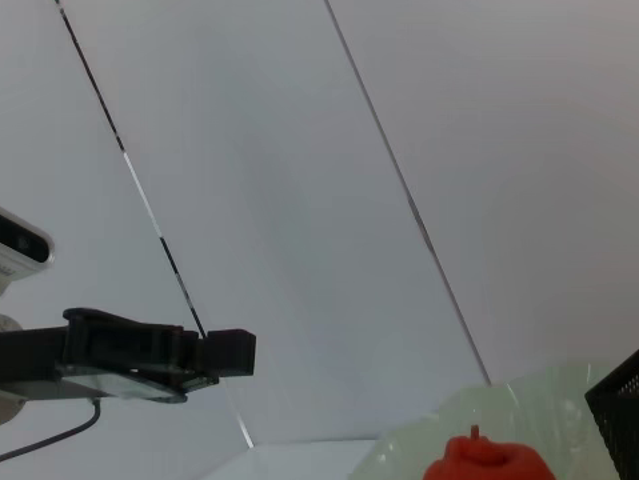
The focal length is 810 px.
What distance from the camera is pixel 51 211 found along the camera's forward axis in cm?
89.4

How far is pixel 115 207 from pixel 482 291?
18.66 inches

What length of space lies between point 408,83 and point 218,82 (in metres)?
0.243

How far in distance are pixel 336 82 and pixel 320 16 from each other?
0.184 ft

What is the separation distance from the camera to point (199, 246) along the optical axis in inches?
36.57

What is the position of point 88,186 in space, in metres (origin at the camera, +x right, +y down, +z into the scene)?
(-0.264, -0.062, 0.926)

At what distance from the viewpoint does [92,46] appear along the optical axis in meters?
0.942

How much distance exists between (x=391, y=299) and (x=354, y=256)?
5.3 cm

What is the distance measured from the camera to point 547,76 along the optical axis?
1.805 feet

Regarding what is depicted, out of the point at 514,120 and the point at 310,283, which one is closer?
the point at 514,120

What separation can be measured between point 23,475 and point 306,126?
460 millimetres

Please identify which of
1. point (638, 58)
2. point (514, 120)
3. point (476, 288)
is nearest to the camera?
point (638, 58)

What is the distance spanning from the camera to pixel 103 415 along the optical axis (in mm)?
897

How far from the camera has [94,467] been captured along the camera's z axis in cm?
88.1

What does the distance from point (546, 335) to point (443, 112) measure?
7.43 inches

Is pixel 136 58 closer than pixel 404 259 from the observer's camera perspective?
No

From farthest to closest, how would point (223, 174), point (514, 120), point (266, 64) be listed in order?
point (223, 174) > point (266, 64) > point (514, 120)

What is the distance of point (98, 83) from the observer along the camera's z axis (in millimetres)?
961

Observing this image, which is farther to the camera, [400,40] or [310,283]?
[310,283]

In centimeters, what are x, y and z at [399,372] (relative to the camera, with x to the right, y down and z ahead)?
(7.5, 12.4, 75.9)

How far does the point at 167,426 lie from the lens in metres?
0.939

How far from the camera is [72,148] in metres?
0.921

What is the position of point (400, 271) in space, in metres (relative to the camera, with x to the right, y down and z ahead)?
(0.072, 0.028, 0.713)
